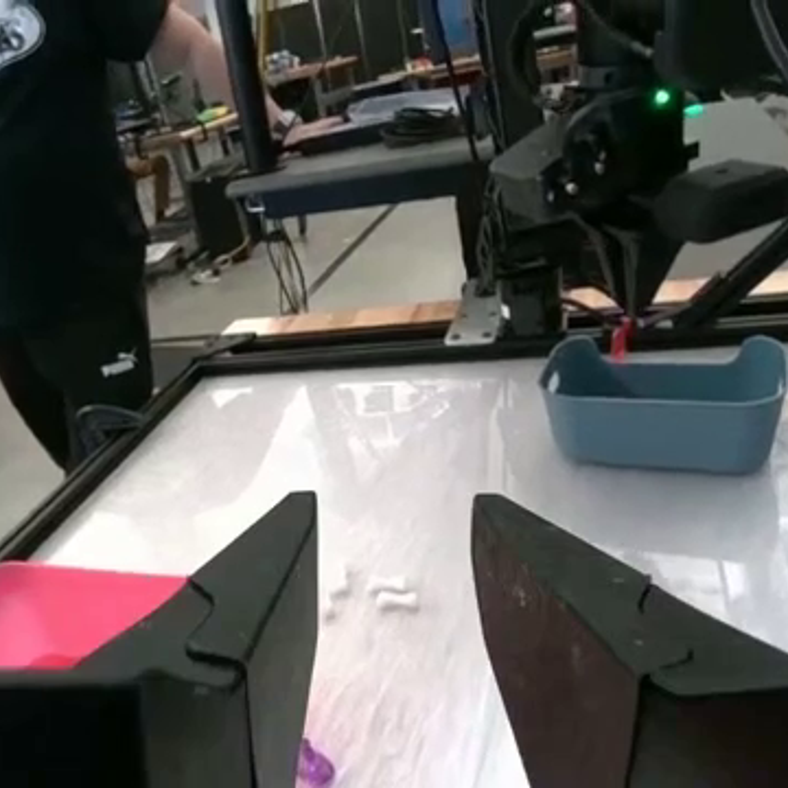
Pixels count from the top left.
If this photo were printed mirror-reversed across a two-page spread, which page would the pink plastic bin at pixel [36, 613] be on, left or right?
Answer: Right
After a pan to centre the grey-blue bin at pixel [673, 416] that goes twice as far as needed, on which side of centre does the grey-blue bin at pixel [673, 416] end up, left or right?
Answer: Left
